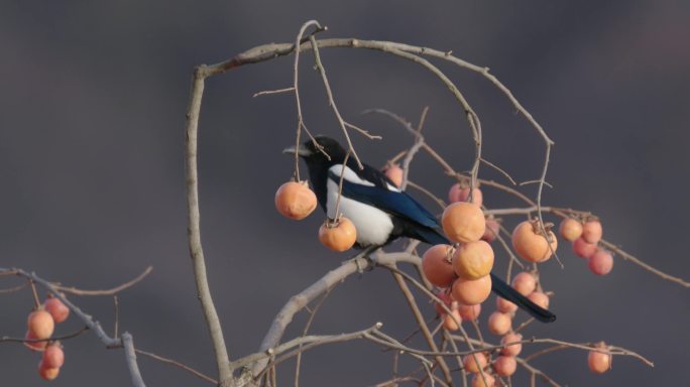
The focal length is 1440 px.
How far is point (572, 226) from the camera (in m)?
2.63
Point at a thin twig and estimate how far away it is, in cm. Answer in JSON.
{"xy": [332, 100], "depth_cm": 177.0}
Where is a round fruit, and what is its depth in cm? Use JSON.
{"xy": [533, 242], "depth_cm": 210.8}
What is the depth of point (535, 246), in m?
2.11
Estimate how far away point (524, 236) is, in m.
2.11
